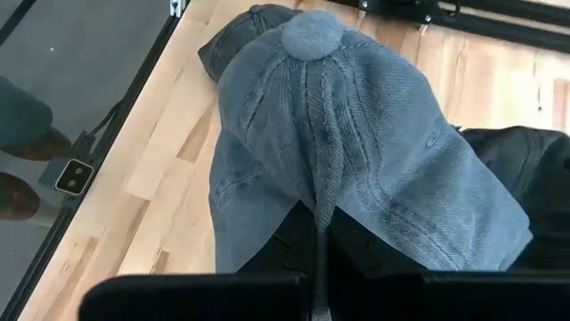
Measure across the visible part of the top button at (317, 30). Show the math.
Real size ≈ 2.3 cm
Opposite edges: (287, 51), (336, 18)
Size in the image = √((336 − 287)² + (51 − 18)²) = 59 px
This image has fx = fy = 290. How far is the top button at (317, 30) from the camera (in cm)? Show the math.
Distance = focal length × real size / size in the image = 290 × 2.3 / 59 = 11.3 cm
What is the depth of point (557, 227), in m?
0.229
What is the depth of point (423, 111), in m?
0.110
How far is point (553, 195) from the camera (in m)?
0.228
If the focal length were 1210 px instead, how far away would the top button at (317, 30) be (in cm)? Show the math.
Distance = focal length × real size / size in the image = 1210 × 2.3 / 59 = 47.2 cm
